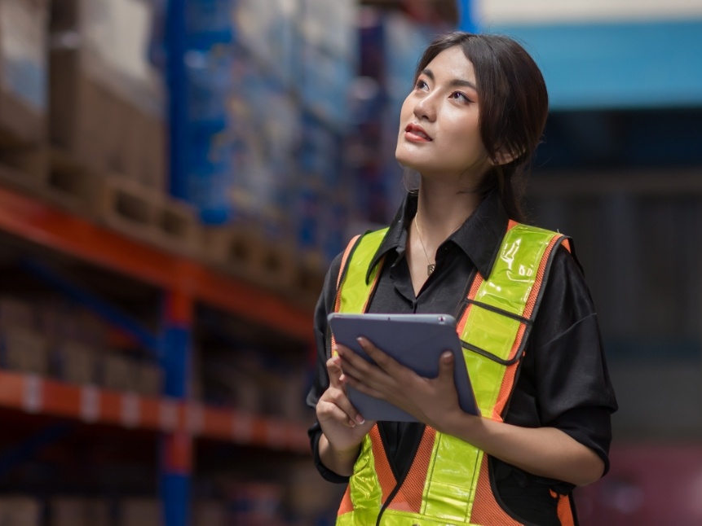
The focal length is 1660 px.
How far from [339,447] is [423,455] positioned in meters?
0.13

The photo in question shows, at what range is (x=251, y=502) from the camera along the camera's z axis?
8.48 m

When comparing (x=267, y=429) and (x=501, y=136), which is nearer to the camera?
(x=501, y=136)

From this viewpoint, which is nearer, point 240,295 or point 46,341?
point 46,341

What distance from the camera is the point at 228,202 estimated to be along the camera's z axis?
7.09 metres

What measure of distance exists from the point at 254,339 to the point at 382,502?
7852 millimetres

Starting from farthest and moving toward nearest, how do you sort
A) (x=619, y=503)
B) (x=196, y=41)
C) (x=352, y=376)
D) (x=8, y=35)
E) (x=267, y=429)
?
(x=619, y=503)
(x=267, y=429)
(x=196, y=41)
(x=8, y=35)
(x=352, y=376)

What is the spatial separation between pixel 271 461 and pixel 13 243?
143 inches

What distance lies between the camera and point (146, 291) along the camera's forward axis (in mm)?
7442

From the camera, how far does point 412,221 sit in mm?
2174

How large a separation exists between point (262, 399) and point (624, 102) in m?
3.91

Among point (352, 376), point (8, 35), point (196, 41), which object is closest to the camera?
point (352, 376)

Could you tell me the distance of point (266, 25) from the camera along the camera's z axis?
743 cm

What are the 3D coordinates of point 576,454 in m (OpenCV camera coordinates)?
(0.25, 0.22, 1.93)

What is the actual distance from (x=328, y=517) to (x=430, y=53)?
7.73m

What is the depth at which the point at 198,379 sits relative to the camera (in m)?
8.45

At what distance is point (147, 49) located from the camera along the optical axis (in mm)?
6690

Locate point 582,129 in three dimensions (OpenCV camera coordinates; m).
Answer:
(2.05, -1.19, 15.08)

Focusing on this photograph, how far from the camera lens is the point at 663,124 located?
15722 mm

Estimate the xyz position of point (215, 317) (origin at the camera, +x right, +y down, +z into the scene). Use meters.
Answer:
(-0.72, 0.29, 8.82)

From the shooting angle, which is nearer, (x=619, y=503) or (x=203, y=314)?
(x=203, y=314)

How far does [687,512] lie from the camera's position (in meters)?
15.5

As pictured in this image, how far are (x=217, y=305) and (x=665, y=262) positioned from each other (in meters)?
9.16
